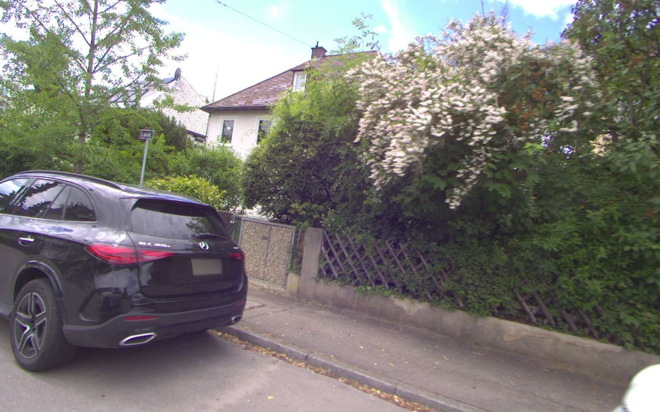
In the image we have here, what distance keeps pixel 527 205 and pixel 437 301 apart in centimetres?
173

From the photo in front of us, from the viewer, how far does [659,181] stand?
3948 millimetres

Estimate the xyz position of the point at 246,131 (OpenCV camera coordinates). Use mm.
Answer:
(-4538, -3917, 20234)

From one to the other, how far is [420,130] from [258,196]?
395 cm

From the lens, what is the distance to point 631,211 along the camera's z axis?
14.4 feet

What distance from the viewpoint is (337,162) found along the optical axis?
22.5 ft

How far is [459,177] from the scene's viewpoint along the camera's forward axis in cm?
427

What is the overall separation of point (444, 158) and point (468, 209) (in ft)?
3.20

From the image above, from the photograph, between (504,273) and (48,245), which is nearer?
(48,245)

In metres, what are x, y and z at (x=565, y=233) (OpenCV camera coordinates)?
(2.78, 0.31, 4.44)

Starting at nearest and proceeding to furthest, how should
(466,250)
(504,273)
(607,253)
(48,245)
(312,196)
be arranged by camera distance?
(48,245)
(607,253)
(504,273)
(466,250)
(312,196)

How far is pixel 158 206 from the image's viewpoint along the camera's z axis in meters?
3.34

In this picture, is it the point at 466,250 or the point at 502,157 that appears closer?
the point at 502,157

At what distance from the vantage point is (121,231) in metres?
2.93

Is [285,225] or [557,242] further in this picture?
[285,225]

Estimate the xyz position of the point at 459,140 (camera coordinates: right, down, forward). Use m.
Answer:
(1.56, -0.76, 4.55)

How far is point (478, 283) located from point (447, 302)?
480 mm

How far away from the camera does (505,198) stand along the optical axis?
4.55m

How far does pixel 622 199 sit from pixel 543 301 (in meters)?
1.59

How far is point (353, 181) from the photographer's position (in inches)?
247

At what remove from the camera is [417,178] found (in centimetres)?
512

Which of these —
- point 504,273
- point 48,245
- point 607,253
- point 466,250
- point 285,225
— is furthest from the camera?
point 285,225

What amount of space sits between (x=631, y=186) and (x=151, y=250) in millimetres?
5464
